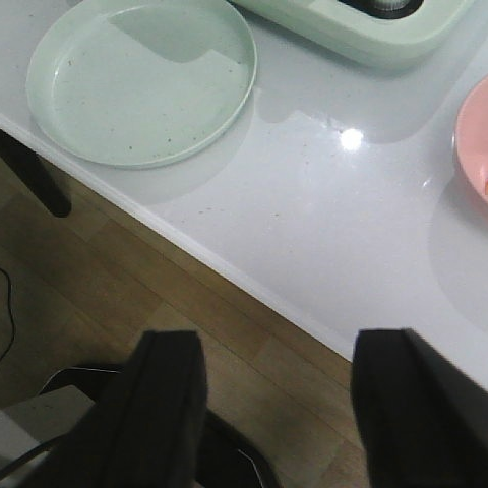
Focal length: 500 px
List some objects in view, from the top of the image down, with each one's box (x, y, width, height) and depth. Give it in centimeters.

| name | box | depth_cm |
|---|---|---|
| pale green plate | [26, 0, 231, 168] | 41.7 |
| mint green portable stove | [232, 0, 242, 68] | 35.1 |

